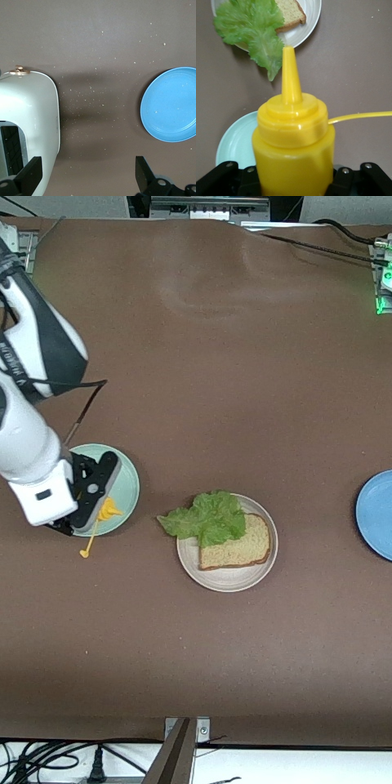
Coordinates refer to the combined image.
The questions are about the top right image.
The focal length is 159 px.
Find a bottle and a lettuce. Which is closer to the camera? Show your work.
Bottle: pixel (292, 139), depth ≈ 7.2 cm
Lettuce: pixel (250, 24), depth ≈ 27.0 cm
Depths: 7.2 < 27.0
Closer: bottle
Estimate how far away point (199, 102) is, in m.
0.31
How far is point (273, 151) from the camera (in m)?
0.08
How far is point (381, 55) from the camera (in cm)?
31.9
